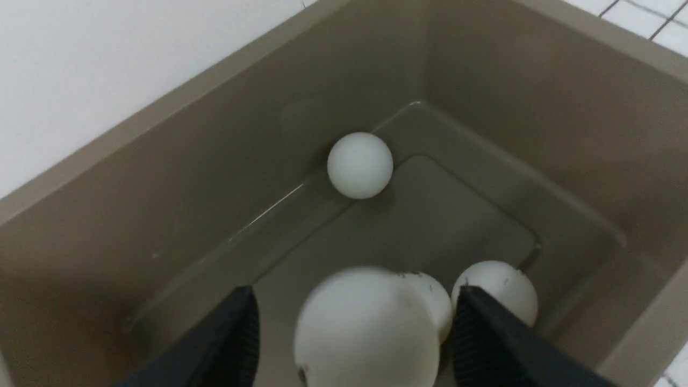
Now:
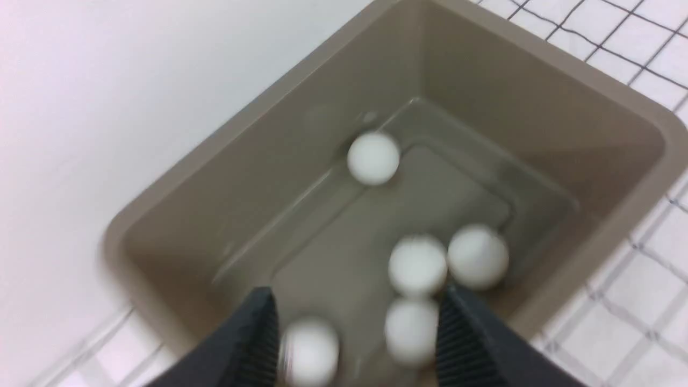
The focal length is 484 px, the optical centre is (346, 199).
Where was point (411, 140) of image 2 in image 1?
[410, 149]
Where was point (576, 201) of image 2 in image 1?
[621, 233]
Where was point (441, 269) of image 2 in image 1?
[445, 313]
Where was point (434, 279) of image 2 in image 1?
[434, 324]
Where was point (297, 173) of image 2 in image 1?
[261, 179]
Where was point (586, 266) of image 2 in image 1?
[668, 312]
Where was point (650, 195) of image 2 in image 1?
out of view
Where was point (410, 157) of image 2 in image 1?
[407, 168]
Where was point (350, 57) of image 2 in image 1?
[336, 29]
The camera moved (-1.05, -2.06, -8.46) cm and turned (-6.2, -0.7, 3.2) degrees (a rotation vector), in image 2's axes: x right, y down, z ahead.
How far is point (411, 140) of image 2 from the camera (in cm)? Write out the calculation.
Same point in image 1: (410, 149)
Lens distortion: small
Corrected for the turn = (410, 149) rotated by (6.2, 0.7, -3.2) degrees = (413, 91)
Disparity in y = 91 − 140 = -49 px
Pixels from centre = 91 − 199 = -108 px
Depth = (focal length × move down − pixels from centre × move ahead) / disparity = (484 × (-2.06) − (-108) × (-8.46)) / (-49) = (-997.04 − 913.68) / (-49) = -1910.72 / (-49) = 39.0 cm
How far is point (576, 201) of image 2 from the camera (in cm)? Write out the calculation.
Same point in image 1: (621, 233)
Lens distortion: small
Corrected for the turn = (621, 233) rotated by (6.2, 0.7, -3.2) degrees = (629, 165)
Disparity in x = 629 − 576 = 53 px
Pixels from centre = 629 − 346 = 283 px
Depth = (focal length × move right − pixels from centre × move ahead) / disparity = (484 × (-1.05) − 283 × (-8.46)) / 53 = (-508.2 − (-2394.18)) / 53 = 1885.98 / 53 = 35.6 cm
